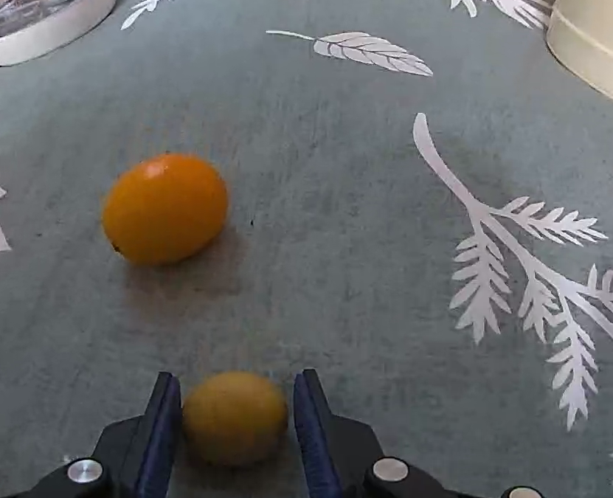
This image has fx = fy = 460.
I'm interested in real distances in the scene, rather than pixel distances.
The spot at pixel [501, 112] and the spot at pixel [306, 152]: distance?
4 in
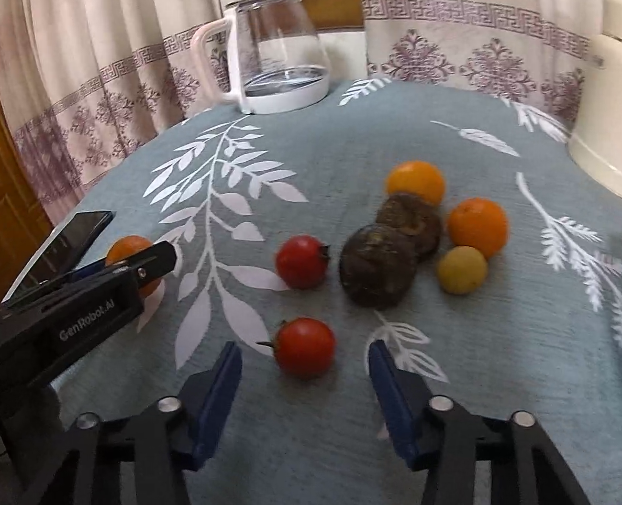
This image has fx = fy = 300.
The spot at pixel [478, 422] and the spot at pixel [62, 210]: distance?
66 in
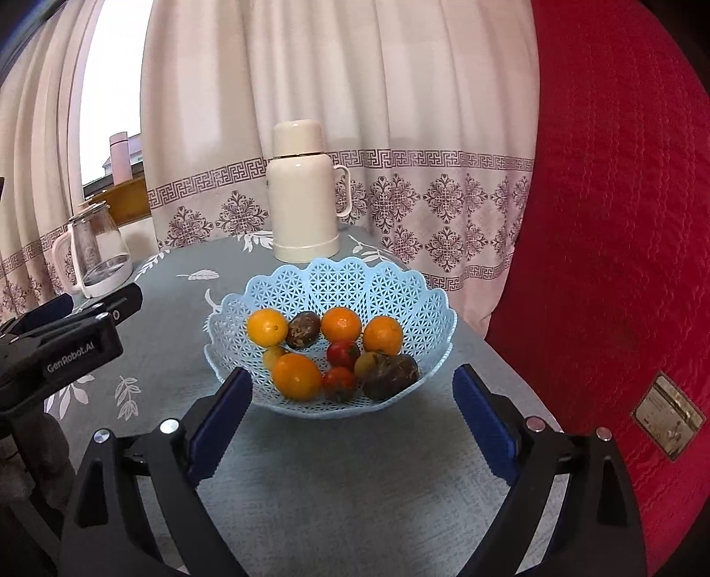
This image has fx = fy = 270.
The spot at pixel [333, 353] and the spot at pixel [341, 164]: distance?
23 in
